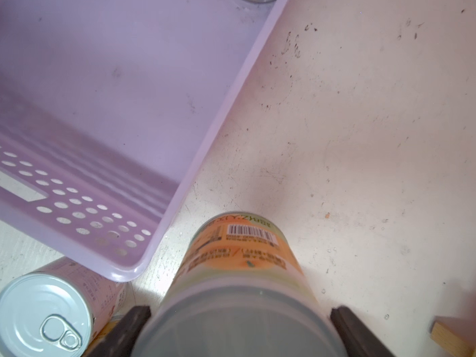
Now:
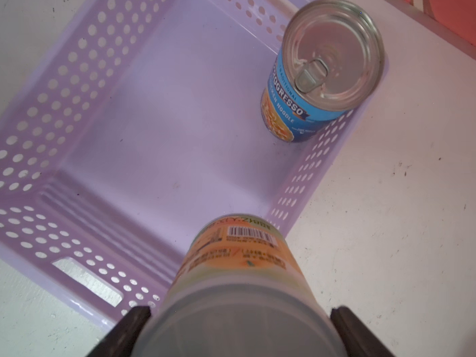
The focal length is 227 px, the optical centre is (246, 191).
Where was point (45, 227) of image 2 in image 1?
out of view
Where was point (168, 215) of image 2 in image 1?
[112, 112]
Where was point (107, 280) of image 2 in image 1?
[32, 182]
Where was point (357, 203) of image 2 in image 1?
[354, 81]
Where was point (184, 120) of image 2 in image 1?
out of view
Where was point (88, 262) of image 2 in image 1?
[7, 162]
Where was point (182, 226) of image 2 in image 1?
[132, 124]
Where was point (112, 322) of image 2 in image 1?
[21, 214]
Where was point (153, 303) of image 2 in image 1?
[100, 212]
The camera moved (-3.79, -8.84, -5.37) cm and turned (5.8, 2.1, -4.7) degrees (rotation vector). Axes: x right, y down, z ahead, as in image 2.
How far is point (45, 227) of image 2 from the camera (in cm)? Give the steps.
Same point in image 1: out of view, so can't triangulate
Depth ≈ 23.7 cm
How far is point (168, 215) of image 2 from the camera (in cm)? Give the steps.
Same point in image 1: (112, 112)
Lens distortion: small, but non-square pixels can throw off triangulation
Depth ≈ 27.7 cm
